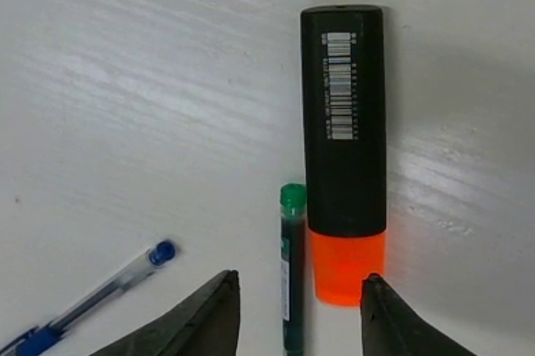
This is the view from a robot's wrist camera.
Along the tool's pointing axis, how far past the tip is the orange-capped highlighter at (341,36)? ~55mm
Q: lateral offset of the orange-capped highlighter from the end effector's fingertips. right: 12mm
